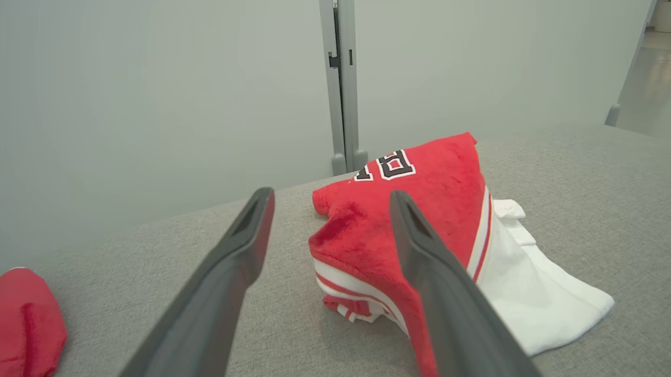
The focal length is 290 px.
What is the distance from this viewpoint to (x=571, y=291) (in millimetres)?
229

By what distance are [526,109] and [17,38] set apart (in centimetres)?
130.1

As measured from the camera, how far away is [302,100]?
706mm

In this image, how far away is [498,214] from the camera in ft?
0.835

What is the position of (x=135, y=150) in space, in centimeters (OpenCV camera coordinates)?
(-44.9, -8.6, 62.4)

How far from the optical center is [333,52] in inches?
26.72

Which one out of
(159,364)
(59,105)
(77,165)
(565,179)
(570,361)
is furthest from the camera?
(77,165)

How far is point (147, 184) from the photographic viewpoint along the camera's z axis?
26.27 inches

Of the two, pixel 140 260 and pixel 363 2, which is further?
pixel 363 2

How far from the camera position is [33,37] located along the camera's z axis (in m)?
0.474

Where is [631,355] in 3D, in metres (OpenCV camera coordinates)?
(0.203, 0.114, 0.195)

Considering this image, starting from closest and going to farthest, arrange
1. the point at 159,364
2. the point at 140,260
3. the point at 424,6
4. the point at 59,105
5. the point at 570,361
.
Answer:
the point at 159,364 < the point at 570,361 < the point at 140,260 < the point at 59,105 < the point at 424,6

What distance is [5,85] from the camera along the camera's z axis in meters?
0.487

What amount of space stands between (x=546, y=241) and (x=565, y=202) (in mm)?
85

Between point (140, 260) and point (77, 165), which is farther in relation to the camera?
point (77, 165)

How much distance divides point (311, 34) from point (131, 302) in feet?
2.010

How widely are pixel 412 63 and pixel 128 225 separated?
2.723ft

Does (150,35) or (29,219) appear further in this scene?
(29,219)

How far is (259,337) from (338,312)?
0.210 ft

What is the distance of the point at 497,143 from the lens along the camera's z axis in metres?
0.512

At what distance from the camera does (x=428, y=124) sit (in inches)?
33.79

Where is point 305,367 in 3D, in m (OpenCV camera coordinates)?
(-0.021, 0.125, 0.201)

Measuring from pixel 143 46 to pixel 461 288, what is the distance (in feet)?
2.295
